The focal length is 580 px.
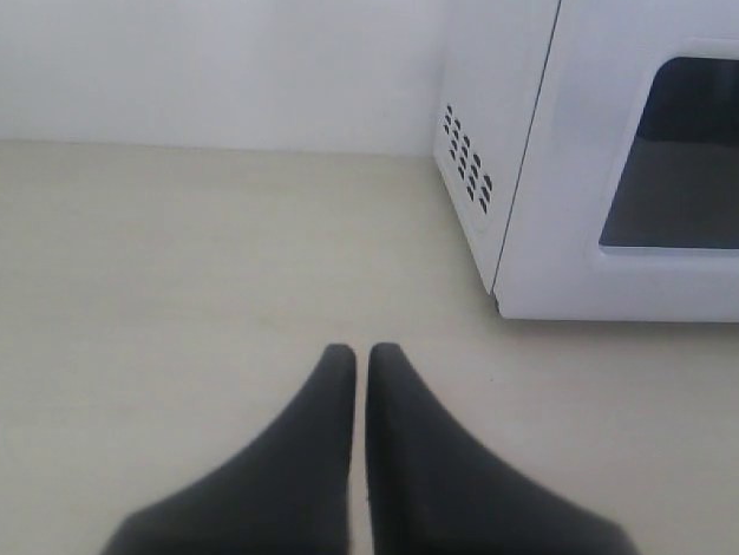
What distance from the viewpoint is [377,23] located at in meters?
0.581

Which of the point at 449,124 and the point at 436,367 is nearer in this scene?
the point at 436,367

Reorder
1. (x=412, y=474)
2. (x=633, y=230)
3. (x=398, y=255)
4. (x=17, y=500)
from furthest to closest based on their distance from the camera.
(x=398, y=255) → (x=633, y=230) → (x=17, y=500) → (x=412, y=474)

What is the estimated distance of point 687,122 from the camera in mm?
334

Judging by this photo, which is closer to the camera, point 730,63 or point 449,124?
point 730,63

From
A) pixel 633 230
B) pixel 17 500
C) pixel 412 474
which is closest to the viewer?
pixel 412 474

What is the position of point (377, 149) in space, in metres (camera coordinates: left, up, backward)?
(-0.009, 0.149, -0.667)

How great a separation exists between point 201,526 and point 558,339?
1.285ft

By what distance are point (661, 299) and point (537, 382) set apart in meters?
0.112

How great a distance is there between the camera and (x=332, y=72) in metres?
0.608

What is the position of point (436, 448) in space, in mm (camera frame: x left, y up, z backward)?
(-9, -22, -77)

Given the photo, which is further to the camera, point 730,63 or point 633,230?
point 633,230

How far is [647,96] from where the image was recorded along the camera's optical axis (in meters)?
0.322

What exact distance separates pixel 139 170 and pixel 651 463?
1.755 ft

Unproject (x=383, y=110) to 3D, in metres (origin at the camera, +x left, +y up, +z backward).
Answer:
(-0.015, 0.186, -0.639)

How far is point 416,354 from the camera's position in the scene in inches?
15.66

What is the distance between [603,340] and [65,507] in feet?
1.142

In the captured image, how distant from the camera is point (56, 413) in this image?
0.344 m

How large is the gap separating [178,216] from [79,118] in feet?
0.607

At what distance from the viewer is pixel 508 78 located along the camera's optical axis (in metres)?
0.400

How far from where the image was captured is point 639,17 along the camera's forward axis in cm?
29.6

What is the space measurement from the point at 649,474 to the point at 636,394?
63 mm

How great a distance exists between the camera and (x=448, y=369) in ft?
1.275
